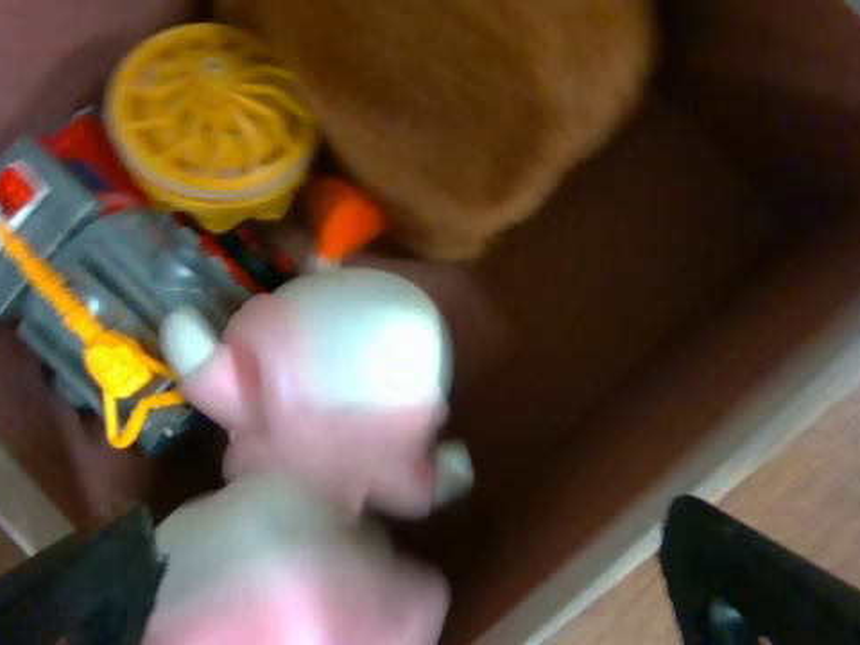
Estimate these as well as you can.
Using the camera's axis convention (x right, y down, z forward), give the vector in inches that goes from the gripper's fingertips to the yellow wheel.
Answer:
[-2.0, -3.3, 2.2]
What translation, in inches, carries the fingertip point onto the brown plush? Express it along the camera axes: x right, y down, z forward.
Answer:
[0.5, -3.4, 1.4]
